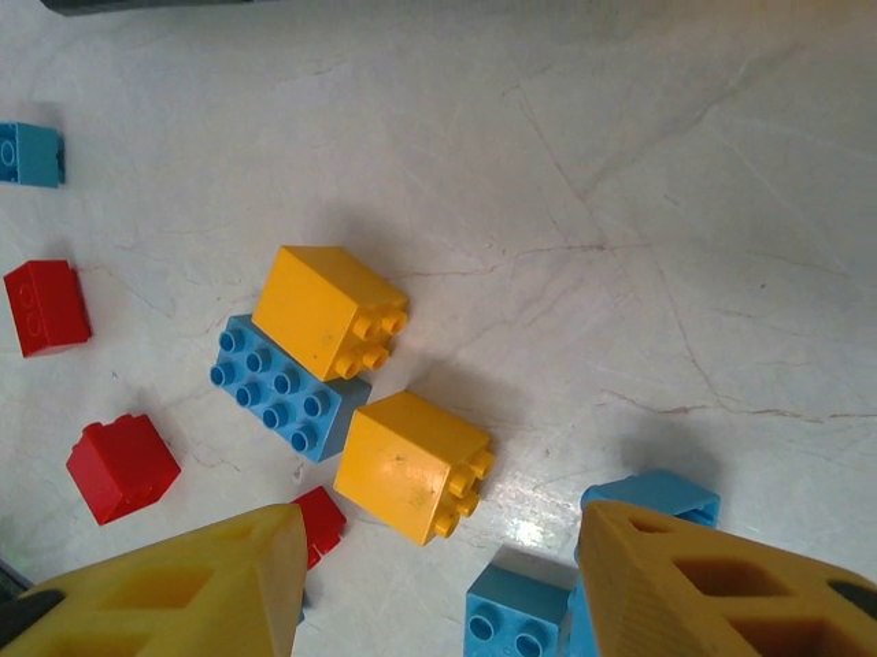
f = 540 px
- Suppose a person claims the blue brick at (32, 149) is closer to the lens than the small blue lego at (515, 612). Is that person wrong or right?
- Wrong.
- If the yellow brick at (326, 308) and the small blue lego at (515, 612) were packed into a tray keeping their left-to-right order from the photo, which end would the yellow brick at (326, 308) go in, left or right?
- Left.
- Imagine showing someone this image flipped left-to-right; which object would they see farther right, the blue brick at (32, 149) or the small blue lego at (515, 612)?
- The blue brick.
- In image coordinates where x increases rightward, what sign, negative or positive, does the horizontal displacement from the yellow brick at (326, 308) to the blue brick at (32, 149) have?
- Negative.
- Imagine walking toward the camera from a point far beyond both objects along its line of sight. Which would you reach second, the blue brick at (32, 149) or the small blue lego at (515, 612)?
- The small blue lego.
